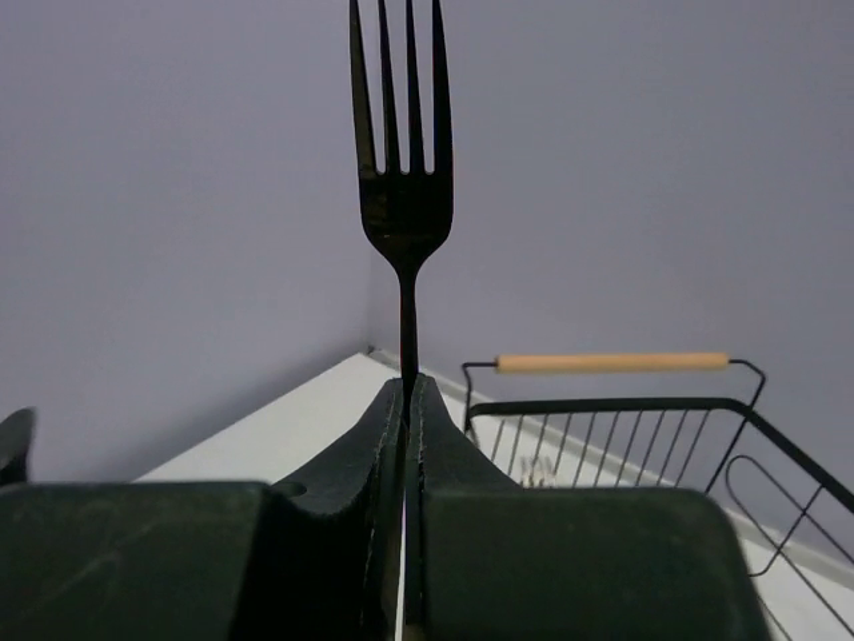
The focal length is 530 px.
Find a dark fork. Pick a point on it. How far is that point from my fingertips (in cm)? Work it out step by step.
Where the fingertips would meet: pixel (411, 392), depth ≈ 14.9 cm
Dark fork: pixel (407, 207), depth ≈ 13.1 cm
Forward = object depth − fingertip depth = 13.1 − 14.9 = -1.8 cm
Right of the fingertips ≈ 0.0 cm
Down from the fingertips ≈ -4.8 cm
Distance = √(forward² + right² + down²) = √((-1.8)² + 0.0² + (-4.8)²) = 5.1 cm
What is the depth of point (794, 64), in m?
0.438
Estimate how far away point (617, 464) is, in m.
0.642
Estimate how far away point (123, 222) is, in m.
0.488
